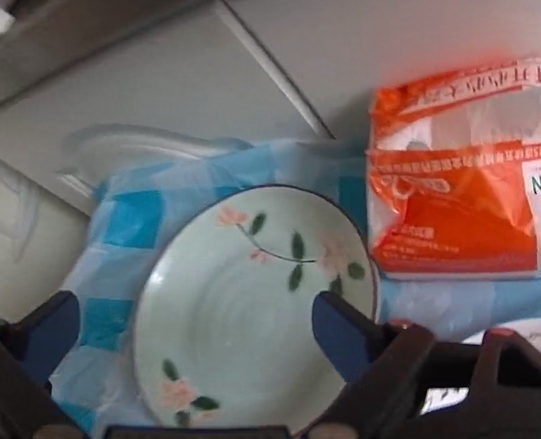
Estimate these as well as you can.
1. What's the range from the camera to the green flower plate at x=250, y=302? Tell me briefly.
11.3in from the camera.
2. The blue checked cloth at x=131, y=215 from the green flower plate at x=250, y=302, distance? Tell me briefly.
About 5.8in apart.
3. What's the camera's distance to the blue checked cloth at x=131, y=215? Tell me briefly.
14.8in or so.
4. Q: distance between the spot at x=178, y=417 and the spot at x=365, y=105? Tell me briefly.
roughly 8.4in
